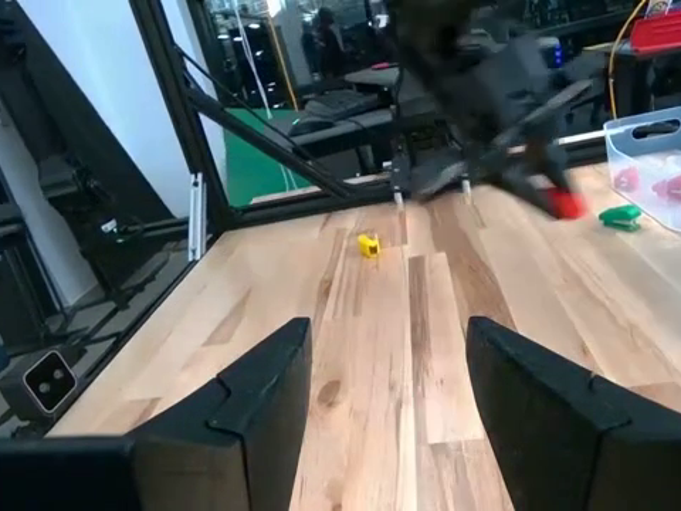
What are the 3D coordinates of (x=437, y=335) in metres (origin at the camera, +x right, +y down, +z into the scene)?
(0.084, 0.069, 0.394)

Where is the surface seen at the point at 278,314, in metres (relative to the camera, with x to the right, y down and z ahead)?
(-0.066, 0.063, 0.496)

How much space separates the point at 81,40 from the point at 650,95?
11.137 ft

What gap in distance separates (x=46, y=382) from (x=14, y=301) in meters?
2.21

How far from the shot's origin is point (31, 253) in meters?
2.37

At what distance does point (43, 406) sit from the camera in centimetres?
41.6

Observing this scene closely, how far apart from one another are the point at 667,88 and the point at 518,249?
3138 mm

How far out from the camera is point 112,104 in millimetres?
3021

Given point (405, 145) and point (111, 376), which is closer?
point (111, 376)

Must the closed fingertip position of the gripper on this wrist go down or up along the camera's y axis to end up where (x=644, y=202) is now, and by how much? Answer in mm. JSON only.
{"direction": "up", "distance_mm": 78}

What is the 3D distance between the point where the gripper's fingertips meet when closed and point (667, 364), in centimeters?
28.9

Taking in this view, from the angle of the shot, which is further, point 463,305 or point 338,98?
point 338,98

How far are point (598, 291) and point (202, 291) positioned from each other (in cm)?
44.9

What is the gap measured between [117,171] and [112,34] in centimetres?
85.2

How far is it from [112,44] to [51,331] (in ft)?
5.91

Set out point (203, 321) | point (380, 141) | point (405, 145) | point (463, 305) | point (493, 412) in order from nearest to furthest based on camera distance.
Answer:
point (493, 412) < point (463, 305) < point (203, 321) < point (405, 145) < point (380, 141)

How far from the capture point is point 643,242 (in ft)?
1.48

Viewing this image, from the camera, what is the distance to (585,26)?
3.32 meters

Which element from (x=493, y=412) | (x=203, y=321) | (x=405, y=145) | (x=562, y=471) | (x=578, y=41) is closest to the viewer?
(x=562, y=471)

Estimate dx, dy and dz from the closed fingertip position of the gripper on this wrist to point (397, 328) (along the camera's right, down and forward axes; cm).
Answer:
(3.9, 4.8, 30.9)

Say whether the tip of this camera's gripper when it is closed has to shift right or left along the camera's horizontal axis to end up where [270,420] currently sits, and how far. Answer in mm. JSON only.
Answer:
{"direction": "left", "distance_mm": 25}

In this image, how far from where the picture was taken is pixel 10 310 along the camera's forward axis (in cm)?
221.1

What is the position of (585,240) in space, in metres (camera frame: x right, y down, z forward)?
(0.262, -0.016, 0.482)

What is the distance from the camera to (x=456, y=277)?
18.75 inches

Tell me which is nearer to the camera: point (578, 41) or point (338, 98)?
point (338, 98)

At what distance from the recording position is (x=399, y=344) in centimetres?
39.5

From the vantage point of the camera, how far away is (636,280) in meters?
0.40
